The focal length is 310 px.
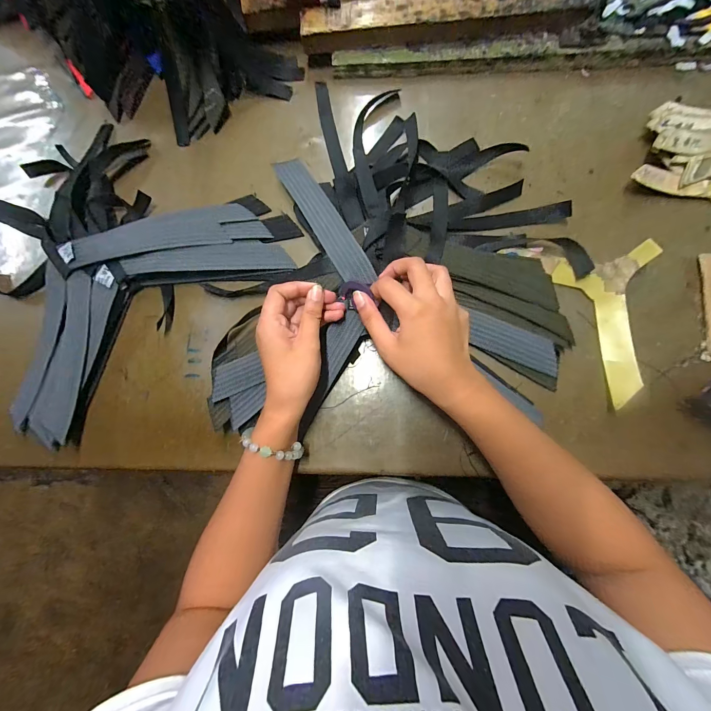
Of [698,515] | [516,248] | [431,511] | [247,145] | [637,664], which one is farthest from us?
[698,515]

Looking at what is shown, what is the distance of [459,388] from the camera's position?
265 millimetres

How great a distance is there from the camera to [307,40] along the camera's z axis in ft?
1.221

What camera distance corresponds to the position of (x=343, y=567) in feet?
0.690

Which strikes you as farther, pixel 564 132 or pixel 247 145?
pixel 247 145

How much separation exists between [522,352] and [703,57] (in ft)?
1.289

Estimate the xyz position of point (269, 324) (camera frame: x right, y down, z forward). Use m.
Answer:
(-0.076, -0.027, 0.277)

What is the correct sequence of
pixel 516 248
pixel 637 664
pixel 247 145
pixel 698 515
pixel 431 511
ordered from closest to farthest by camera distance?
1. pixel 637 664
2. pixel 431 511
3. pixel 516 248
4. pixel 247 145
5. pixel 698 515

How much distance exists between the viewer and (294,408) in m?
0.281

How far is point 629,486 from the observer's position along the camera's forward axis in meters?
0.589

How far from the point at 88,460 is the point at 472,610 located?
1.385 feet

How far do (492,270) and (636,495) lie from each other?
0.561m

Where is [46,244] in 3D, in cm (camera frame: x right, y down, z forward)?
(-36.5, -13.1, 37.2)

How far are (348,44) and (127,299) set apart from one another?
397mm

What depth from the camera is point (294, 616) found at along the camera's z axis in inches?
7.14

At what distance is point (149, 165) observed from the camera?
40.3 cm

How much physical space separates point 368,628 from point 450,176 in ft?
1.362

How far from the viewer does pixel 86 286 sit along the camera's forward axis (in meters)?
0.360

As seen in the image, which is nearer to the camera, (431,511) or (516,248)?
(431,511)

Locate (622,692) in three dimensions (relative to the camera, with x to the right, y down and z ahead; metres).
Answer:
(0.131, 0.165, 0.153)

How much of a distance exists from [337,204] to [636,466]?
1.325 feet

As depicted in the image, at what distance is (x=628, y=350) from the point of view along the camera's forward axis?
310 mm

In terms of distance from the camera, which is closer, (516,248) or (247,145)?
(516,248)
